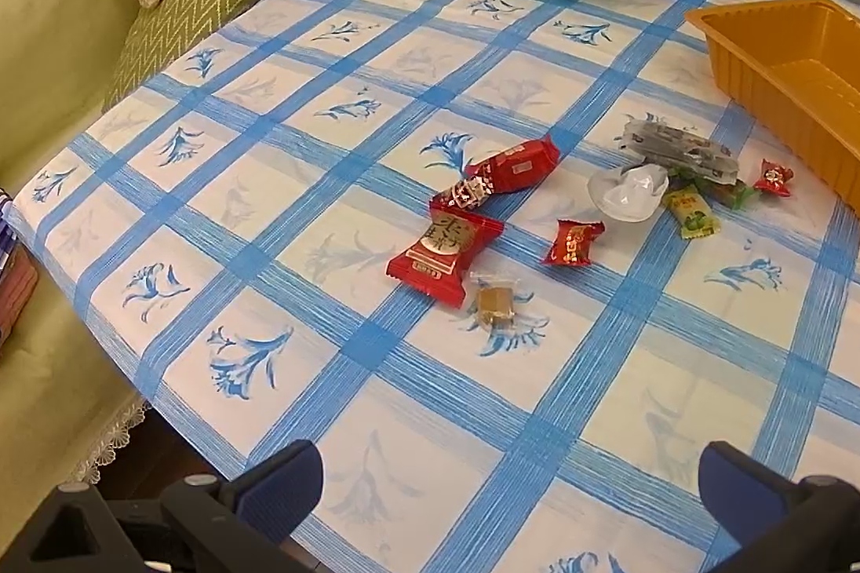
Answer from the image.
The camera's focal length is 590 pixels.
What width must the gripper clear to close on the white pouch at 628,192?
0.050 m
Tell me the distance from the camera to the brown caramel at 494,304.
0.342 m
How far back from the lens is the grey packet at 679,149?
0.381 m
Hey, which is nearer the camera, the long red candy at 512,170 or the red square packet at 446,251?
The red square packet
